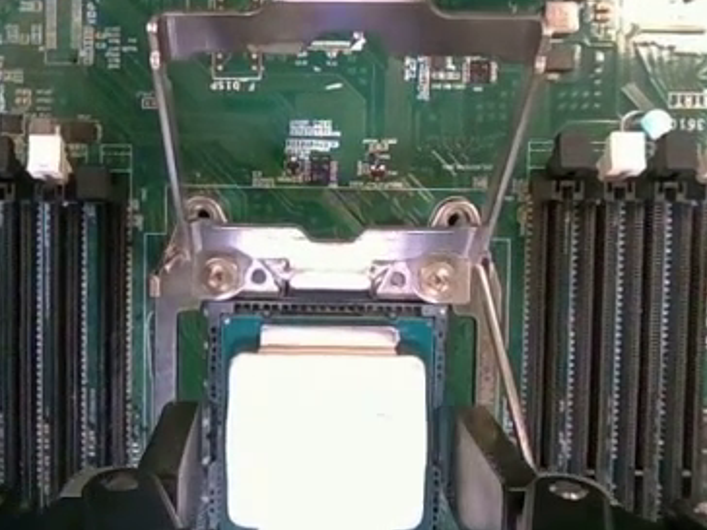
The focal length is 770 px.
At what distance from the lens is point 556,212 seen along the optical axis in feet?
0.56

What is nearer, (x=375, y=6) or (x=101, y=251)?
(x=375, y=6)

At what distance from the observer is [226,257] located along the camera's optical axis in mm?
164

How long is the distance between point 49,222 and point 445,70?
9.4 centimetres

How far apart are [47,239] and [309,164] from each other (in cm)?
6.1

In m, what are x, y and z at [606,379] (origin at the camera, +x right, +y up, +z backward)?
(0.055, -0.025, -0.175)

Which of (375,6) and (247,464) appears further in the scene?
(247,464)

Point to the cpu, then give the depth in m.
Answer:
(325, 445), 0.167 m

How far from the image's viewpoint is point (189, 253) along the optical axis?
0.17 meters

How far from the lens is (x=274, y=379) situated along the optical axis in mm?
165

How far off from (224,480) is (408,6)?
4.25 inches

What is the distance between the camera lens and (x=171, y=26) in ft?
0.37

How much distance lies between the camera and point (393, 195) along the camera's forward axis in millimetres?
171

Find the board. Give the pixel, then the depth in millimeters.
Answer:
[325, 117], 168 millimeters

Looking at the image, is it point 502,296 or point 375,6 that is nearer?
point 375,6

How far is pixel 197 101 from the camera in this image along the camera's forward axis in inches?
6.52

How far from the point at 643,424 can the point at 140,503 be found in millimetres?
120

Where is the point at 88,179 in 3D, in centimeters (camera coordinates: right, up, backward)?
(-5.3, 1.7, -14.8)

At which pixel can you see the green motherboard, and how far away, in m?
(286,125), 0.168 m

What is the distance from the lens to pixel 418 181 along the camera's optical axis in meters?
0.17
